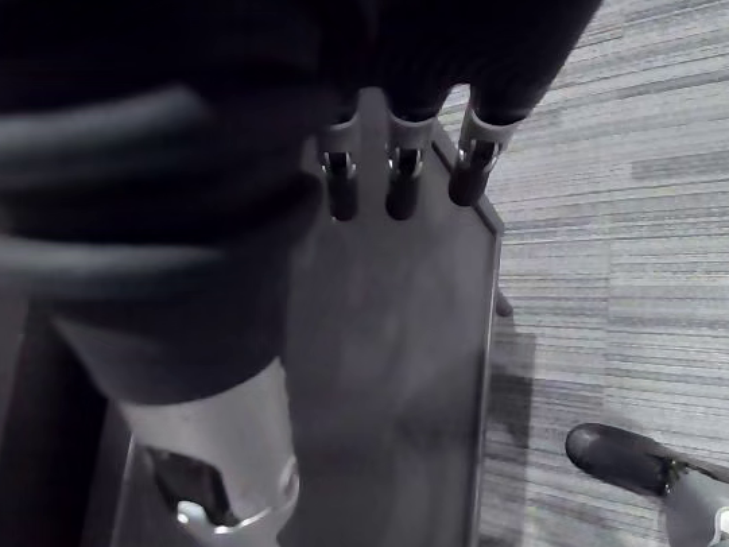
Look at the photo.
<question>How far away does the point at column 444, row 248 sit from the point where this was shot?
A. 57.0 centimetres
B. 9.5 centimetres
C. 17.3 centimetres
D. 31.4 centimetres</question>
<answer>D</answer>
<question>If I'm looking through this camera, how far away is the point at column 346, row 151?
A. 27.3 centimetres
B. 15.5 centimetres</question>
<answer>B</answer>
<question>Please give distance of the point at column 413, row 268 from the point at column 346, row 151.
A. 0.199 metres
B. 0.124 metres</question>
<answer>B</answer>
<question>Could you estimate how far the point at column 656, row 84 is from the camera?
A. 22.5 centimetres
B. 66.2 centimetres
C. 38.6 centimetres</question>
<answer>B</answer>
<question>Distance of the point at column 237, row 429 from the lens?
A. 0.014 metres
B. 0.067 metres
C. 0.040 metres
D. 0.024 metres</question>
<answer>B</answer>
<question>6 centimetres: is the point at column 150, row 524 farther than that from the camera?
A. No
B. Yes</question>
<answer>B</answer>
